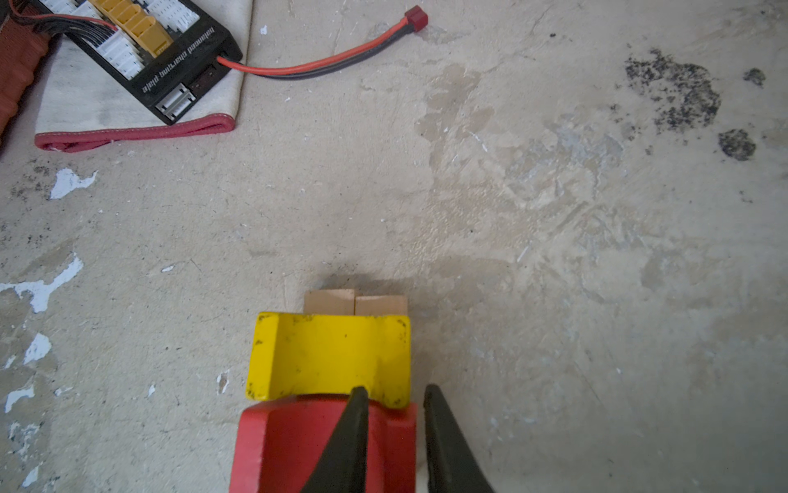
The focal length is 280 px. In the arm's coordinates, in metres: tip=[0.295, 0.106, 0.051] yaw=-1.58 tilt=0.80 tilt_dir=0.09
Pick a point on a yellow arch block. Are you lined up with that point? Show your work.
Yellow arch block: pixel (333, 354)
Where the gripper would land if lowered straight down: (390, 403)
Error right in the image: about -0.022 m
Error up in the image: about 0.014 m
Image right, in the arm's axes = (cos(yaw), sin(yaw)) = (cos(-1.58), sin(-1.58)) = (-0.009, -1.000)
Image up, in the arm's axes = (-sin(yaw), cos(yaw)) = (1.000, -0.009)
Move = error right * image right + error up * image up = -0.022 * (-0.009, -1.000) + 0.014 * (1.000, -0.009) = (0.014, 0.022) m
Goal = tip + move = (0.295, 0.106) + (0.014, 0.022) = (0.309, 0.128) m
Length of the move = sqrt(0.014^2 + 0.022^2) = 0.026 m
Lined up (within 0.02 m)? 0.026 >= 0.02, so no
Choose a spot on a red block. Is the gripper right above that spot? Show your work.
Red block: pixel (298, 444)
Where the gripper would land if lowered straight down: (390, 403)
Error right in the image: about -0.034 m
Error up in the image: about -0.014 m
Image right, in the arm's axes = (cos(yaw), sin(yaw)) = (cos(-1.58), sin(-1.58)) = (-0.009, -1.000)
Image up, in the arm's axes = (-sin(yaw), cos(yaw)) = (1.000, -0.009)
Move = error right * image right + error up * image up = -0.034 * (-0.009, -1.000) + (-0.014) * (1.000, -0.009) = (-0.014, 0.034) m
Goal = tip + move = (0.295, 0.106) + (-0.014, 0.034) = (0.281, 0.140) m
Length of the move = sqrt((-0.014)^2 + 0.034^2) = 0.037 m
Lined up (within 0.02 m)? 0.037 >= 0.02, so no
